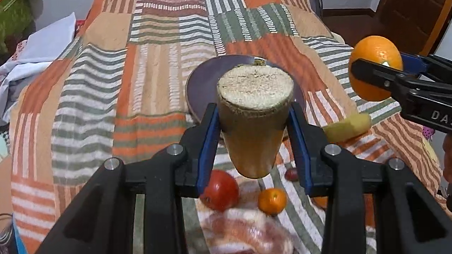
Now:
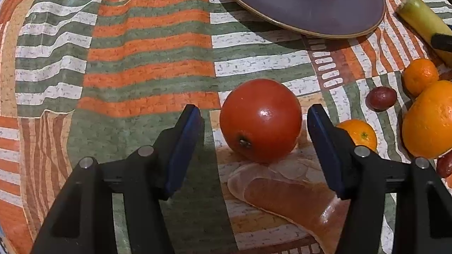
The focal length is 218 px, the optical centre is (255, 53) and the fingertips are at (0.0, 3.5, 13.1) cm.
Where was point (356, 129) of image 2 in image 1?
[271, 193]
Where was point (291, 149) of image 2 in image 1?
[232, 202]
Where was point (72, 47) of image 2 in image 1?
[101, 145]
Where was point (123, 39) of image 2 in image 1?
[135, 143]
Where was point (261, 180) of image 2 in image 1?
[220, 219]
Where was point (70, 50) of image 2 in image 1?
[100, 147]
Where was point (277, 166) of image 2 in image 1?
[228, 211]
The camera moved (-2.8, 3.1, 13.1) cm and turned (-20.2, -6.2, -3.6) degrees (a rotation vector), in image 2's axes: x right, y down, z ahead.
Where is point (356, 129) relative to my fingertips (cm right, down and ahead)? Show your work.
Same point in image 1: (271, 193)
Lens distortion: too large to triangulate
Depth by eye ≈ 12.1 cm
Right of the camera ≈ 6.4 cm
Down from the camera ≈ 4.9 cm
Offset = (right, down, depth) − fingertips = (6.4, 4.9, 12.1) − (0.0, 3.5, 13.1) = (6.4, 1.4, -1.0) cm
Between the fingers? no
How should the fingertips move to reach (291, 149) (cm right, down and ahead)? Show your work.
Same point in image 1: (232, 202)
Lens distortion: too large to triangulate
Depth by eye ≈ 11.1 cm
Right of the camera ≈ 2.0 cm
Down from the camera ≈ 5.3 cm
Offset = (right, down, depth) − fingertips = (2.0, 5.3, 11.1) − (0.0, 3.5, 13.1) = (2.0, 1.8, -2.0) cm
Between the fingers? maybe
